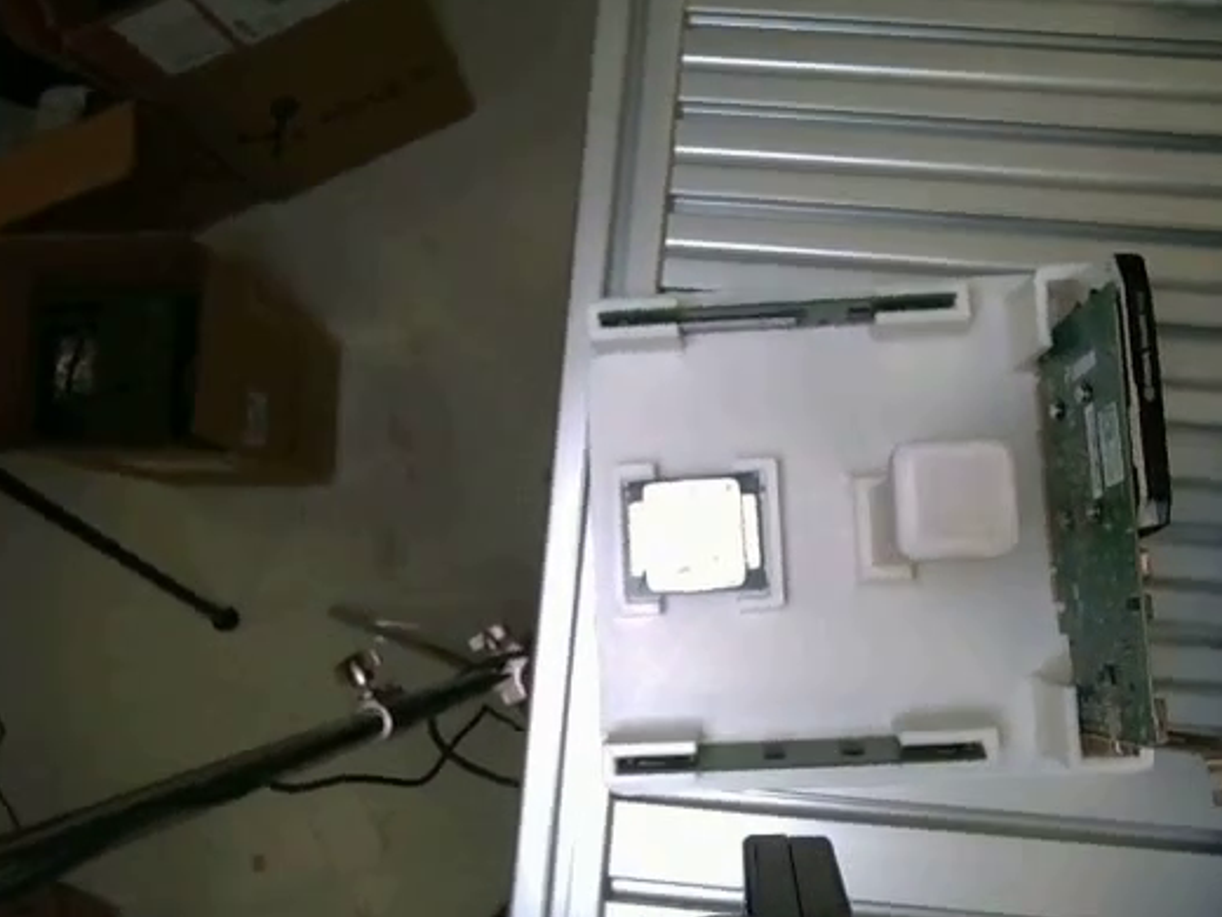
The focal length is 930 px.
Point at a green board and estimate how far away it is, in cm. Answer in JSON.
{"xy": [1084, 382], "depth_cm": 31.4}
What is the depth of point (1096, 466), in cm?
30.8
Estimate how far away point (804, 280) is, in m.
0.381
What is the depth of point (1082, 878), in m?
0.356
